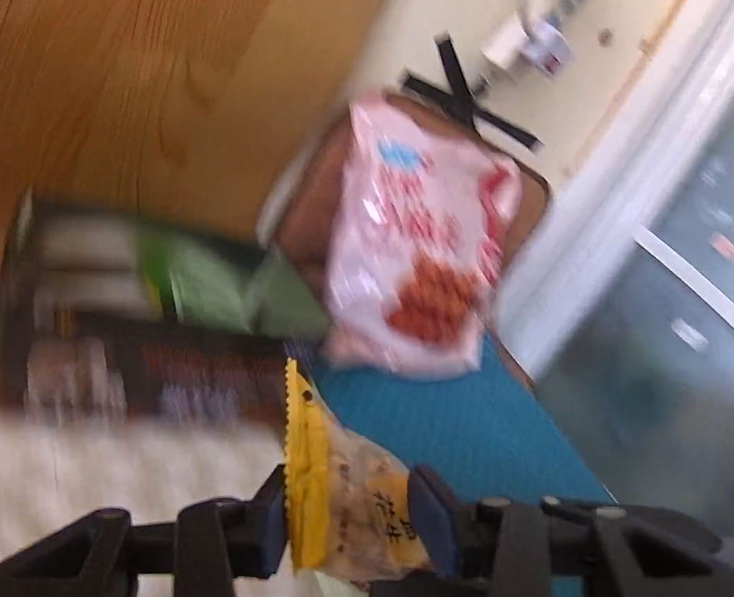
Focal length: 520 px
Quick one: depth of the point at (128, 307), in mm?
240
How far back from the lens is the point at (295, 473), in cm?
12.9
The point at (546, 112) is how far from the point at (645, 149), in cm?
15.6
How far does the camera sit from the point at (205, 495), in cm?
25.8
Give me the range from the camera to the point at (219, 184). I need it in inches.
16.6
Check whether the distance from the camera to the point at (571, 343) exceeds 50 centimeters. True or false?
True
